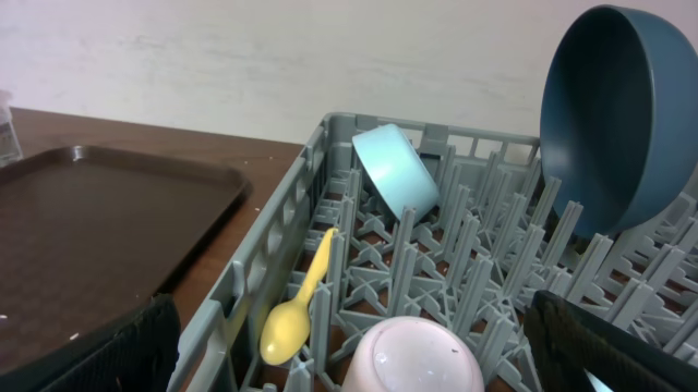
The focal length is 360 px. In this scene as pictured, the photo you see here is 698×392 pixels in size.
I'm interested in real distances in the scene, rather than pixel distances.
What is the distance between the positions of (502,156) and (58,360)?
0.505m

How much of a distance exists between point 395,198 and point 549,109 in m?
0.221

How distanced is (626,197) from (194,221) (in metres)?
0.446

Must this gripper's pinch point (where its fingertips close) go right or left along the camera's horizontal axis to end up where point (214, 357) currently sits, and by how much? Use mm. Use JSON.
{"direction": "left", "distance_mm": 72}

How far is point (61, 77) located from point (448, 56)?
0.678 metres

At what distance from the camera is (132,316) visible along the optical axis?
0.081 meters

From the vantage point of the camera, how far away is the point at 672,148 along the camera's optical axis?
0.763 feet

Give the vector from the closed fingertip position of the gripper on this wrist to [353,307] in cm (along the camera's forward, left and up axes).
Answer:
(21.6, -0.7, -6.5)

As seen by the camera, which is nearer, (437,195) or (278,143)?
(437,195)

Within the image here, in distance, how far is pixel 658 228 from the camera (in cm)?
45.9

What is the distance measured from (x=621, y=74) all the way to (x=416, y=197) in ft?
0.733

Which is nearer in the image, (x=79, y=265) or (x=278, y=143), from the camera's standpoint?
(x=79, y=265)

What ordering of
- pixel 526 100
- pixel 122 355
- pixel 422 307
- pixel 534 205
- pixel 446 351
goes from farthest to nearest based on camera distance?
1. pixel 526 100
2. pixel 534 205
3. pixel 422 307
4. pixel 446 351
5. pixel 122 355

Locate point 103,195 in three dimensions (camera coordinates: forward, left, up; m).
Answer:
(0.442, 0.305, -0.001)

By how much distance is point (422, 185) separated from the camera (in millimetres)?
347

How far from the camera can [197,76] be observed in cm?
60.3

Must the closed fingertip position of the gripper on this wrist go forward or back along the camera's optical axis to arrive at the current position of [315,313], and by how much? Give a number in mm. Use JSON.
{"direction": "forward", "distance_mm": 134}

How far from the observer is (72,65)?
0.621m

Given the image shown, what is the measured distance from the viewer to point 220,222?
410 mm

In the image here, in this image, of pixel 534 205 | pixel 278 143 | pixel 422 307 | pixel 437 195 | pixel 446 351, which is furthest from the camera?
pixel 278 143

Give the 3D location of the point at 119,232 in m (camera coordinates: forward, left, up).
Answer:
(0.381, 0.245, -0.041)

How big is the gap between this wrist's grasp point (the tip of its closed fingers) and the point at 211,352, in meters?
0.133

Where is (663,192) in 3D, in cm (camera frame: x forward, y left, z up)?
(24.7, -22.5, 0.2)

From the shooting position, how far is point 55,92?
0.650 meters

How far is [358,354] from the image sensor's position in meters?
0.161

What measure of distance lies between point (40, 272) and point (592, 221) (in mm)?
519

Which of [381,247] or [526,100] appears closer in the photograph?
[381,247]
